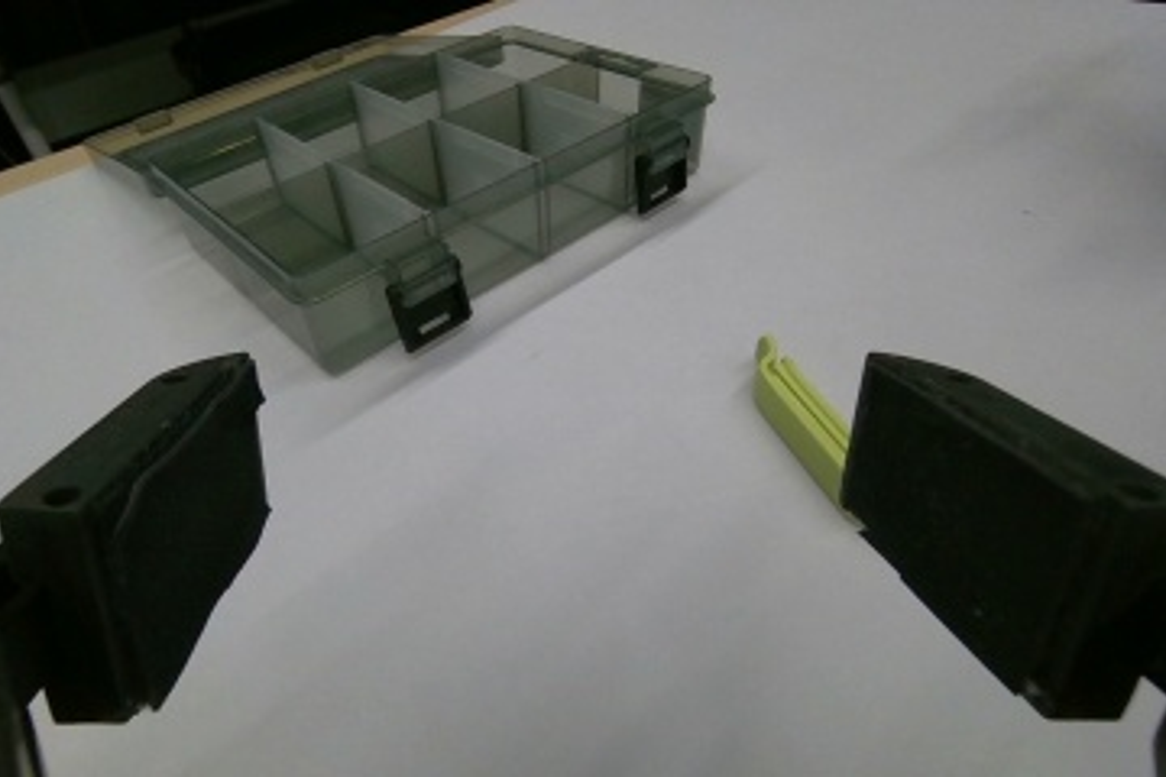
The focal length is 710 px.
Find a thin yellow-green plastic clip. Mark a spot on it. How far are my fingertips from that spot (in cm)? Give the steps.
Where the fingertips would meet: pixel (565, 435), depth ~ 11.4 cm
Thin yellow-green plastic clip: pixel (811, 428), depth ~ 18.4 cm
Ahead = object depth - fingertip depth = 18.4 - 11.4 = 7.0 cm
Right of the fingertips ~ 7.0 cm
Down from the fingertips ~ 0.3 cm
Total distance = sqrt(ahead**2 + right**2 + down**2) = sqrt(7.0**2 + 7.0**2 + 0.3**2) = 9.9 cm
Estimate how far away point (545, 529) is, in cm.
18.3
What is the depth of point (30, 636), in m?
0.064
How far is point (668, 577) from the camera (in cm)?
17.0
